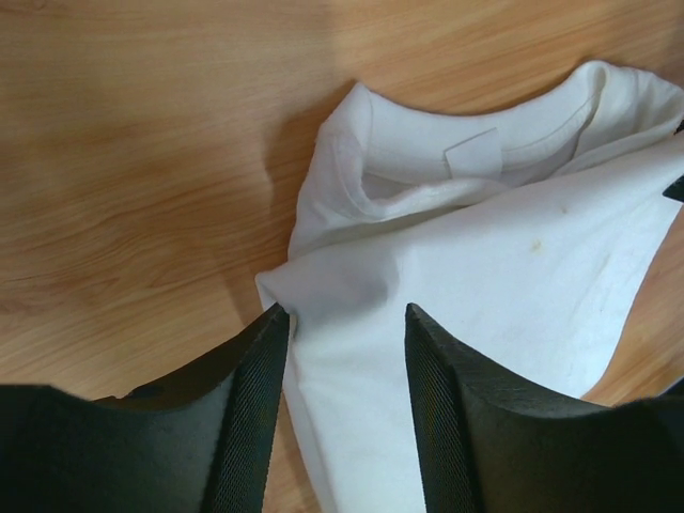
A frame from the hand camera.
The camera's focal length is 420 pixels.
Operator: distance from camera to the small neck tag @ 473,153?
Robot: 19 centimeters
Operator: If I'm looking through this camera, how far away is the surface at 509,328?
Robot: 22 centimeters
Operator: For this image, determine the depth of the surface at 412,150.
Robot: 17 centimeters
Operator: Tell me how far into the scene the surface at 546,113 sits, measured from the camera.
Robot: 20 centimeters
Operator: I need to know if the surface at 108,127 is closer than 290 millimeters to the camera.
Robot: yes
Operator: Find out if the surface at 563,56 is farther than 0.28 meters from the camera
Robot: no
